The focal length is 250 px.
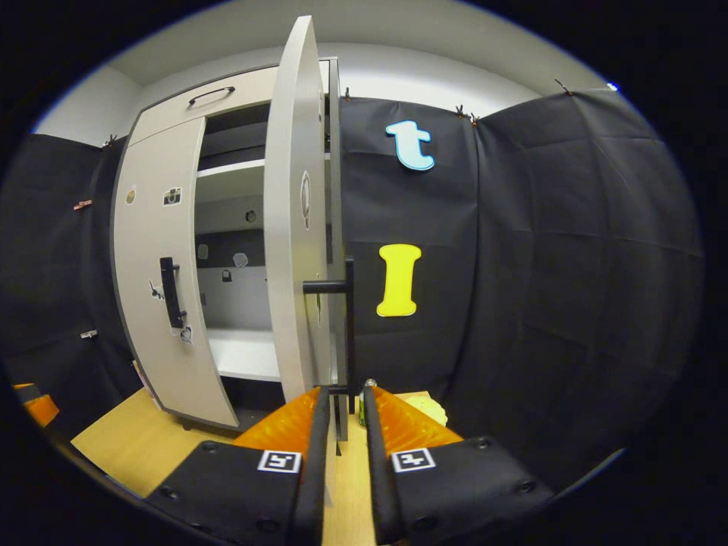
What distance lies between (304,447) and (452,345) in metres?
0.908

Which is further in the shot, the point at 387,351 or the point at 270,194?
the point at 387,351

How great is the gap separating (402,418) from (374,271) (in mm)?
694

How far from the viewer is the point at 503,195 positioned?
2.512ft

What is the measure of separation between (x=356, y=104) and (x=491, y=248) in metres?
0.781

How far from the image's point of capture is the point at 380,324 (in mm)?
812

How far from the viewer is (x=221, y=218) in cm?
61.8

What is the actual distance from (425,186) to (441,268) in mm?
327

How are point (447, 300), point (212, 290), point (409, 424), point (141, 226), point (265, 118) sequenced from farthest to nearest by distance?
point (447, 300), point (212, 290), point (265, 118), point (141, 226), point (409, 424)

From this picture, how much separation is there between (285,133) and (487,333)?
971 mm

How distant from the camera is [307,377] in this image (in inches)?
5.83

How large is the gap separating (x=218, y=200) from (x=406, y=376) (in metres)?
0.972

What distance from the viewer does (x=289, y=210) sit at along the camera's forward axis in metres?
0.119

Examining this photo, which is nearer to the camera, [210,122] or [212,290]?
[210,122]

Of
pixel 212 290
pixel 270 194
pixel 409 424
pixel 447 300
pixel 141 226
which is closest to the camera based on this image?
pixel 409 424

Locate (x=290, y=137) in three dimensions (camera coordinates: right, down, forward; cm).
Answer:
(-3.9, -8.7, 11.2)

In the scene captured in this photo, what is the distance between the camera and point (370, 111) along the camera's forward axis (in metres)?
0.693

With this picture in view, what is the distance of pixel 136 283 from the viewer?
1.079 ft

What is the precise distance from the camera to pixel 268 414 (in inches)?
19.21

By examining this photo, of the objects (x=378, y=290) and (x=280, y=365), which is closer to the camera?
(x=280, y=365)

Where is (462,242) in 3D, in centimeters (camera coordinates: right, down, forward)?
(35.0, -12.4, 80.6)

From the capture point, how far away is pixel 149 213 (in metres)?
0.316

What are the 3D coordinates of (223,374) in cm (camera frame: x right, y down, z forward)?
(-29.4, 24.4, 40.8)
